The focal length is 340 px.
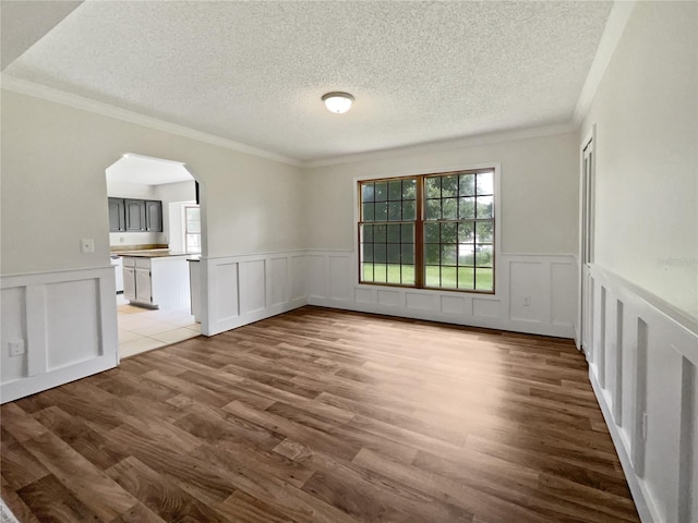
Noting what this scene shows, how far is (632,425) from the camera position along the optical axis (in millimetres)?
1642

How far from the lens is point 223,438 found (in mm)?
2064

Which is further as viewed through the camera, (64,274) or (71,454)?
(64,274)

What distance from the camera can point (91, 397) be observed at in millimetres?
2613

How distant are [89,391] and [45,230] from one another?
1.37 metres

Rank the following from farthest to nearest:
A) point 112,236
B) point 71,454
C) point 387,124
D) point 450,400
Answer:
point 112,236 → point 387,124 → point 450,400 → point 71,454

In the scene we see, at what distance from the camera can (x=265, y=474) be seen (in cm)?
175

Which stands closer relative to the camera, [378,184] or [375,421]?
[375,421]

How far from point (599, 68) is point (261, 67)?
2.38 metres

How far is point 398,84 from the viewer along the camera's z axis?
2697 millimetres

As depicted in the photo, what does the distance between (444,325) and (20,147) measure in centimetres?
461

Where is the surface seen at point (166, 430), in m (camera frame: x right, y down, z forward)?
(-1.17, 1.09, 2.15)

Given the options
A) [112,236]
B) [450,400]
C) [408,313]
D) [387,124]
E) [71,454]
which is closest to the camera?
[71,454]

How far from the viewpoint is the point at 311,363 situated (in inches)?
128

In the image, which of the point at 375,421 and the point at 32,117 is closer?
the point at 375,421

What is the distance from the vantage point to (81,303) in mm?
2990

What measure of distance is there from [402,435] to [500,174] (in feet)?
11.1

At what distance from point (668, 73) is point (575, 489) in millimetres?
1844

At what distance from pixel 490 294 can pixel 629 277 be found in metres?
2.71

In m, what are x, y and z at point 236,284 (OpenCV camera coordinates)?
(-1.52, 0.32, 4.52)

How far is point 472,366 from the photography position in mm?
3121

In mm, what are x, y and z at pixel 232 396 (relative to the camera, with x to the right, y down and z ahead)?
(-905, 1050, 2611)

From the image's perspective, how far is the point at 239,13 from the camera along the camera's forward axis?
5.91 feet
